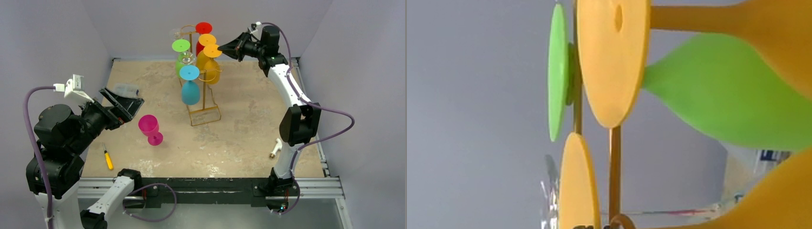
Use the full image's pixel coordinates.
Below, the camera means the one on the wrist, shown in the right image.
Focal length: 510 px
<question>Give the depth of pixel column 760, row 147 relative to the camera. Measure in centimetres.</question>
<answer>~30.6cm</answer>
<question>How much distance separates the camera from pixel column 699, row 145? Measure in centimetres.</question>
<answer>~84.7cm</answer>
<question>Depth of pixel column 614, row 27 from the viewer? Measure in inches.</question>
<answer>~6.9in</answer>
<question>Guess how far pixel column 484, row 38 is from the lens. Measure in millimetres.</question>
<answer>~756mm</answer>
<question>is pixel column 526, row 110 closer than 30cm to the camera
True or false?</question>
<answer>False</answer>
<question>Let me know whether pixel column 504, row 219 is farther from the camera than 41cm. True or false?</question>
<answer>True</answer>
